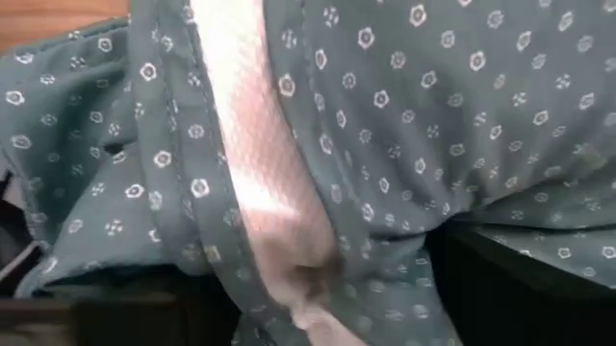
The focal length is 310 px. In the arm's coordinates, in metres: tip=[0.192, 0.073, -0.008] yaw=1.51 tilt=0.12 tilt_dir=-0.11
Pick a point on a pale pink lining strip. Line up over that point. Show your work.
Pale pink lining strip: pixel (260, 183)
Spot straight below the gripper: (342, 226)
Offset right in the picture ≈ -0.023 m
Offset up in the picture ≈ 0.033 m
Picture right, in the arm's axes = (cos(yaw), sin(yaw)) = (cos(1.51), sin(1.51)) = (0.061, 0.998)
Picture up, in the arm's axes = (-sin(yaw), cos(yaw)) = (-0.998, 0.061)
Move = offset right · picture right + offset up · picture up = -0.023 · (0.061, 0.998) + 0.033 · (-0.998, 0.061) = (-0.034, -0.021) m
Goal = tip + move = (0.192, 0.073) + (-0.034, -0.021) = (0.158, 0.052) m
Distance to move = √((-0.034)² + (-0.021)²) = 0.040 m
Lined up before the move (within 0.02 m)? 0.040 ≥ 0.02, so no
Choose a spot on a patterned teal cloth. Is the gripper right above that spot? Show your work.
Patterned teal cloth: pixel (434, 114)
Spot straight below the gripper: (342, 226)
Offset right in the picture ≈ 0.018 m
Offset up in the picture ≈ 0.045 m
Picture right, in the arm's axes = (cos(yaw), sin(yaw)) = (cos(1.51), sin(1.51)) = (0.061, 0.998)
Picture up, in the arm's axes = (-sin(yaw), cos(yaw)) = (-0.998, 0.061)
Move = offset right · picture right + offset up · picture up = 0.018 · (0.061, 0.998) + 0.045 · (-0.998, 0.061) = (-0.044, 0.021) m
Goal = tip + move = (0.192, 0.073) + (-0.044, 0.021) = (0.148, 0.094) m
Distance to move = √((-0.044)² + 0.021²) = 0.049 m
Lined up (within 0.02 m)? 0.049 ≥ 0.02, so no
